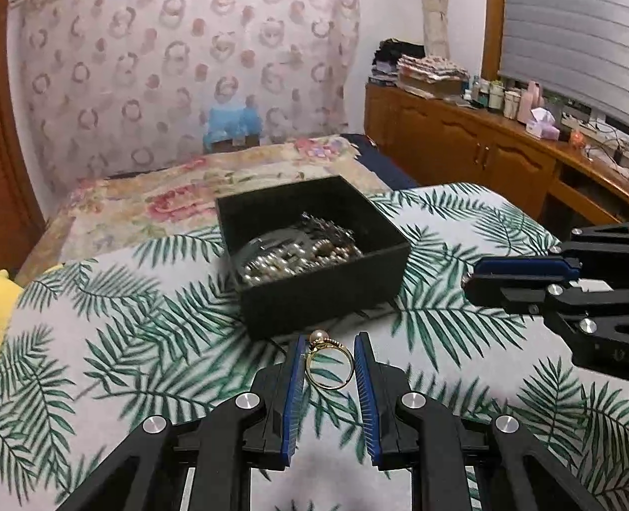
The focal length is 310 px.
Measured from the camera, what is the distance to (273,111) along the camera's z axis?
1912 mm

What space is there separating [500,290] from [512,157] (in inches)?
52.27

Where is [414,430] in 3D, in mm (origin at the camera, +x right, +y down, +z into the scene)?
(25, 45, 66)

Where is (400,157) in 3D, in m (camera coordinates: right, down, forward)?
(0.557, -0.647, 1.886)

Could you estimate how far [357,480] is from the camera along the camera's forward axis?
0.139 meters

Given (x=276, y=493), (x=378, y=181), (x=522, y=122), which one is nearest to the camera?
(x=276, y=493)

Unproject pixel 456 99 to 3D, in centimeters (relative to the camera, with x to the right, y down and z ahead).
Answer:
(79.3, -89.8, 145.1)

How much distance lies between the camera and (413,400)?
0.239 ft

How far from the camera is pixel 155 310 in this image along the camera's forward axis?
24.1 centimetres

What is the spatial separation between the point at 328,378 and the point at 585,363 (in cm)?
15.7

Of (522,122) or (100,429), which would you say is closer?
(100,429)

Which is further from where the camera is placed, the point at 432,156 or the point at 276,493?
the point at 432,156

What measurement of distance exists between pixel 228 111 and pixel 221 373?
1970mm

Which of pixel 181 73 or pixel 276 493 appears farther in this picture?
pixel 181 73

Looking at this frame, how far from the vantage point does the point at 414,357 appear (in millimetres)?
205

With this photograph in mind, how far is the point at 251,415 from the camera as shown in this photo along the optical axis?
0.232ft

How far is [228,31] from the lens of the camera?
1.497m

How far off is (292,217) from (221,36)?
187.9 centimetres

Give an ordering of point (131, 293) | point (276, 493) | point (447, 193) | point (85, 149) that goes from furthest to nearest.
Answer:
1. point (85, 149)
2. point (447, 193)
3. point (131, 293)
4. point (276, 493)

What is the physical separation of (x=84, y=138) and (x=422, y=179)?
7.199ft

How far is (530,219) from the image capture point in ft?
1.158

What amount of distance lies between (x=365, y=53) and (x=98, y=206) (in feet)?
6.402

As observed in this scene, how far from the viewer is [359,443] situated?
158mm
